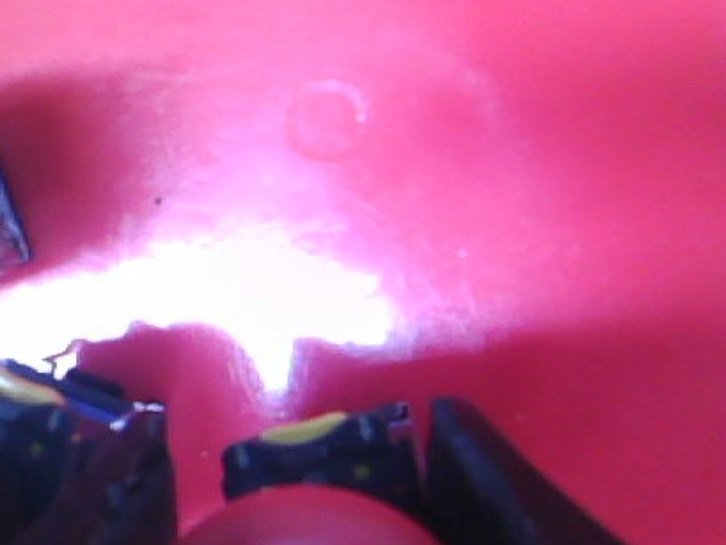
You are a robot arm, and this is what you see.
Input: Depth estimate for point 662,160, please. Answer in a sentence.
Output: Point 662,160 appears at a camera distance of 163 mm.
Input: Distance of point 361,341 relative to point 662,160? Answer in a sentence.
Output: Point 361,341 lies at a distance from point 662,160 of about 64 mm.
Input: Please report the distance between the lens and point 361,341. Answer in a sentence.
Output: The distance between the lens and point 361,341 is 170 mm.
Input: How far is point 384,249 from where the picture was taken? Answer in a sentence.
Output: Point 384,249 sits 169 mm from the camera.
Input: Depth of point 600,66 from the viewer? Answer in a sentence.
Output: The range from the camera to point 600,66 is 164 mm.
